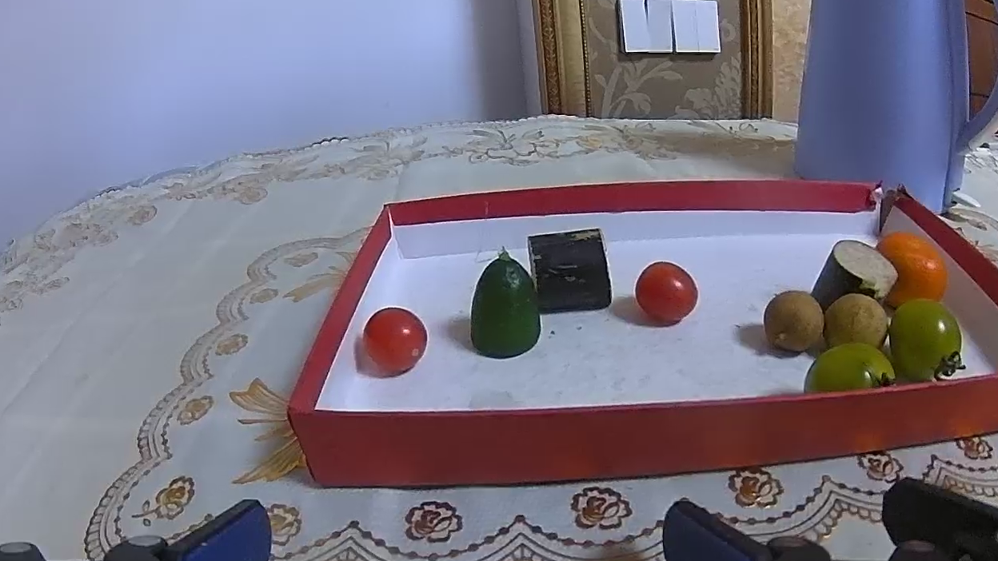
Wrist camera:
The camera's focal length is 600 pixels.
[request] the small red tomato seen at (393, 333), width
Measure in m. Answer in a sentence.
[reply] It's about 0.025 m across.
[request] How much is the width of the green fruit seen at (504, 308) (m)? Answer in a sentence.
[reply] I'd estimate 0.027 m.
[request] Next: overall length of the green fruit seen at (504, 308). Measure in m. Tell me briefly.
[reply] About 0.043 m.
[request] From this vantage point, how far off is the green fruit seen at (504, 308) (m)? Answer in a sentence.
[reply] Its depth is about 0.240 m.
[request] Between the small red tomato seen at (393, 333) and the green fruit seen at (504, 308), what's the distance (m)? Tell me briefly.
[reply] approx 0.046 m
